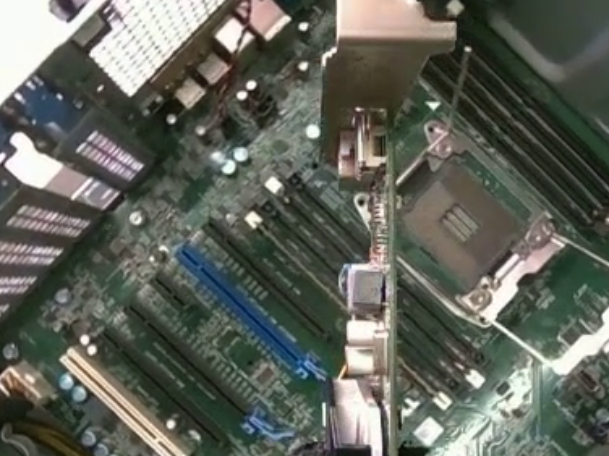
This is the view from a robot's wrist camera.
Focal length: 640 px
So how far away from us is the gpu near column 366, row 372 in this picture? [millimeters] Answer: 150 millimeters
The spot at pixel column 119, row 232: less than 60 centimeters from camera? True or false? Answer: true
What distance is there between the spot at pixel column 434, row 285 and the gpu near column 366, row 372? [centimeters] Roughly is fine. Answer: 20 centimeters
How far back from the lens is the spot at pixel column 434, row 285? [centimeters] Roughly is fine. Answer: 35 centimeters
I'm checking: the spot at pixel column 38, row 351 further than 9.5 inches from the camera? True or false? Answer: true
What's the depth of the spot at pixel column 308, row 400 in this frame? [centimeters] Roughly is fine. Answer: 34 centimeters
